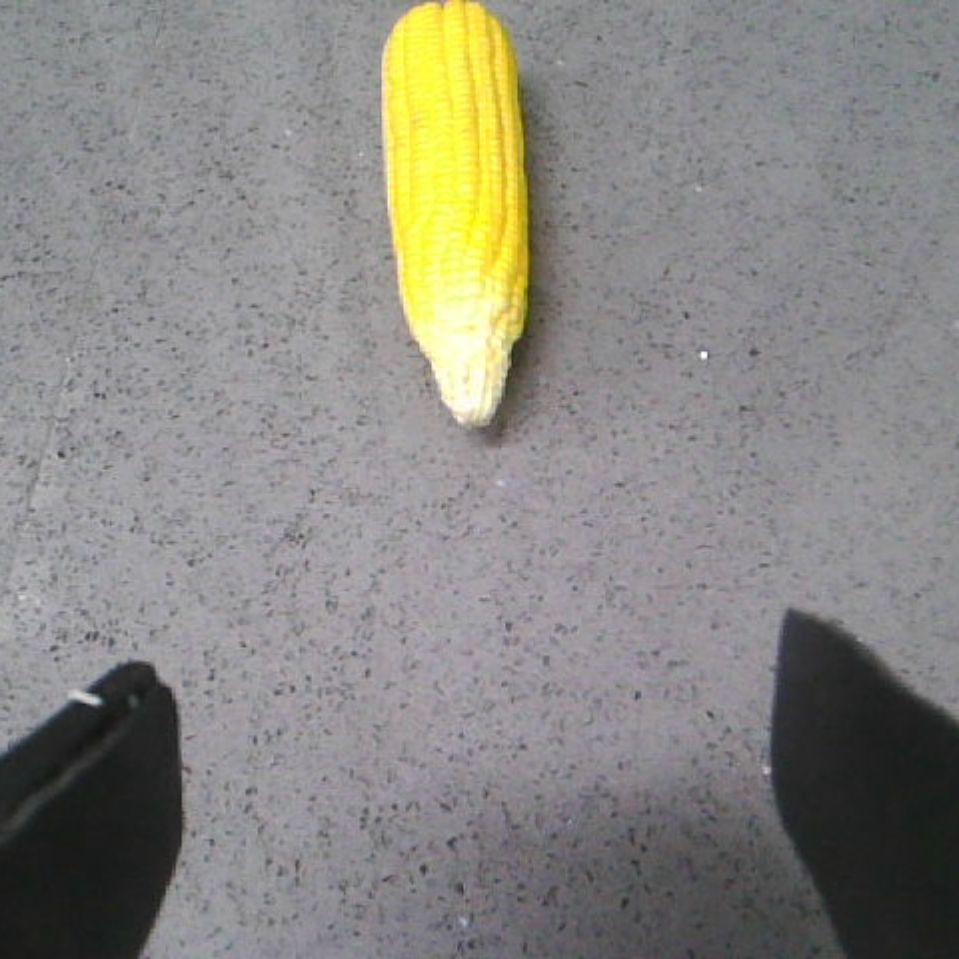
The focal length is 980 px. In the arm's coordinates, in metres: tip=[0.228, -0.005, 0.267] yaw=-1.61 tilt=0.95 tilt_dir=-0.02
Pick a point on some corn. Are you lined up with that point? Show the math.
Corn: at (450, 70)
Spot straight below the gripper: (506, 936)
Offset right in the image ≈ -0.011 m
Offset up in the image ≈ 0.272 m
Image right, in the arm's axes = (cos(yaw), sin(yaw)) = (cos(-1.61), sin(-1.61)) = (-0.039, -0.999)
Image up, in the arm's axes = (-sin(yaw), cos(yaw)) = (0.999, -0.039)
Move = offset right × image right + offset up × image up = -0.011 × (-0.039, -0.999) + 0.272 × (0.999, -0.039) = (0.272, 0.000) m
Goal = tip + move = (0.228, -0.005) + (0.272, 0.000) = (0.500, -0.005) m
Distance to move = √(0.272² + 0.000²) = 0.272 m
Lined up (within 0.02 m)? 0.272 ≥ 0.02, so no
